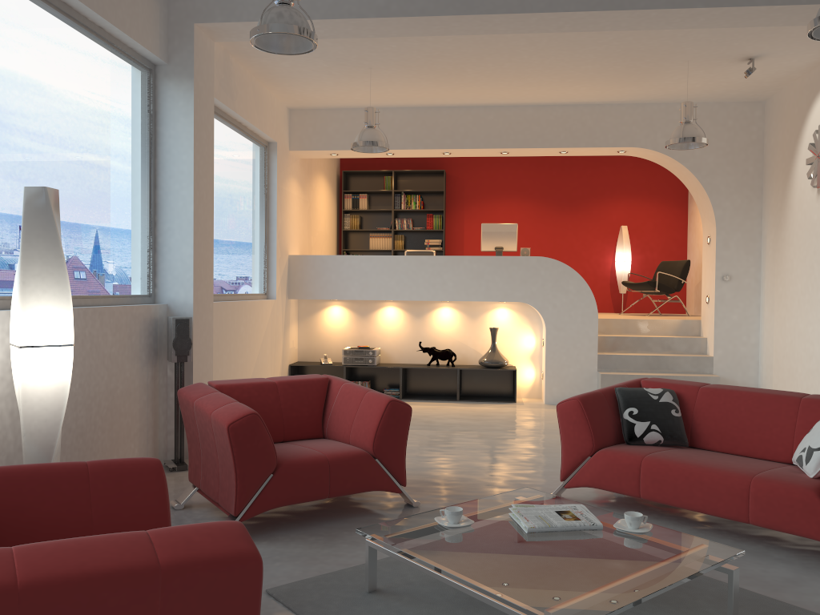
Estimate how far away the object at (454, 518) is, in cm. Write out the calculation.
Edges: (434, 520), (472, 520)
True span ≈ 16.6 cm
Apparent span = 472 − 434 = 38 px
Focal length ≈ 710 px
Depth = focal length × true span / apparent span = 710 × 16.6 / 38 = 310.2 cm
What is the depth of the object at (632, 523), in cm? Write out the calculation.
Edges: (614, 523), (651, 529)
True span ≈ 16.4 cm
Apparent span = √((651 − 614)² + (529 − 523)²) = 37 px
Depth = focal length × true span / apparent span = 710 × 16.4 / 37 = 314.7 cm
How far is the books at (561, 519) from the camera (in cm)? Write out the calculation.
Edges: (511, 518), (597, 518)
True span ≈ 38.5 cm
Apparent span = 597 − 511 = 86 px
Depth = focal length × true span / apparent span = 710 × 38.5 / 86 = 317.8 cm
